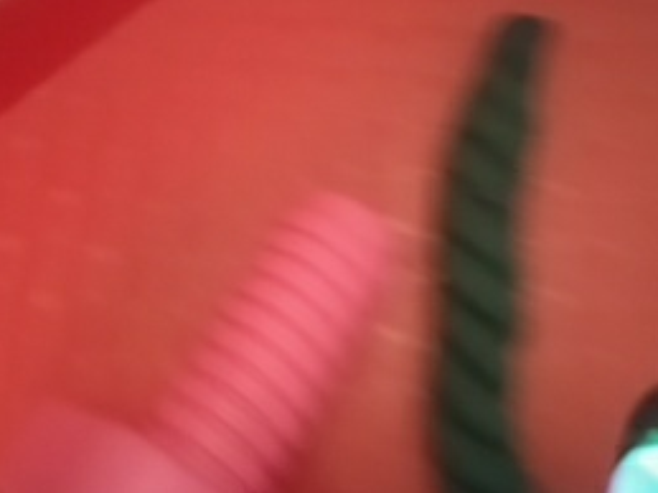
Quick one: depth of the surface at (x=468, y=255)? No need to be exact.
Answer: About 13 centimetres.
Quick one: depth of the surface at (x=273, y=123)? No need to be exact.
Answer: About 14 centimetres.
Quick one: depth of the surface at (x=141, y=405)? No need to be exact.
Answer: About 13 centimetres.
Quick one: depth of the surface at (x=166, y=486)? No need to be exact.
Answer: About 9 centimetres.
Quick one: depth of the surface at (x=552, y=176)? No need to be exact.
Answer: About 13 centimetres.
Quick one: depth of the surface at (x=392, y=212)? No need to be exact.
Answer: About 13 centimetres.
